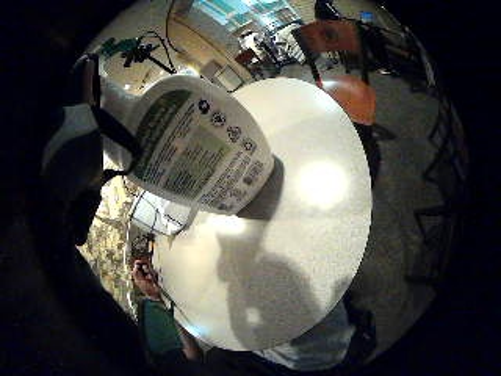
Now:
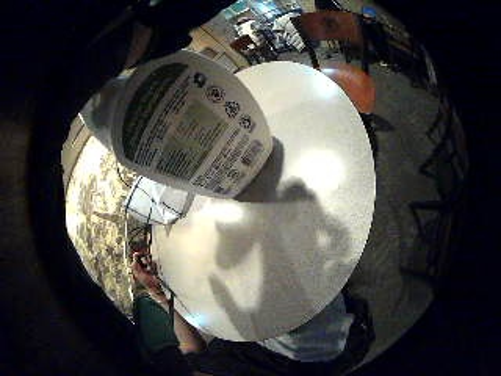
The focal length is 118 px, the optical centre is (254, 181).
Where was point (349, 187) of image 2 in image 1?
[348, 202]
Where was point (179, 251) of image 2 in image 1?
[180, 262]
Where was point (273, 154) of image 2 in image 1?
[273, 172]
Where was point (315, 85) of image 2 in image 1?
[314, 102]
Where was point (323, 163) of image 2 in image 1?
[321, 180]
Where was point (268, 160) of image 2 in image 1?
[269, 179]
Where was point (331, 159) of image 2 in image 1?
[329, 175]
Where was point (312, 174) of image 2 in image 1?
[312, 191]
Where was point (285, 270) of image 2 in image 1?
[285, 283]
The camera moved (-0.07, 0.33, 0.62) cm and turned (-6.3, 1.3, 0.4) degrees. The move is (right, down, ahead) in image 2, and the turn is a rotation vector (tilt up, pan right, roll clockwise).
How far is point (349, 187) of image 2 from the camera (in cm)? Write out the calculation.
In image 1: (348, 202)
Lens distortion: too large to triangulate
Estimated depth: about 7.5 cm
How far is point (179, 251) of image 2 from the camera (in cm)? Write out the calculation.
In image 1: (180, 262)
Lens distortion: too large to triangulate
Estimated depth: about 19.4 cm
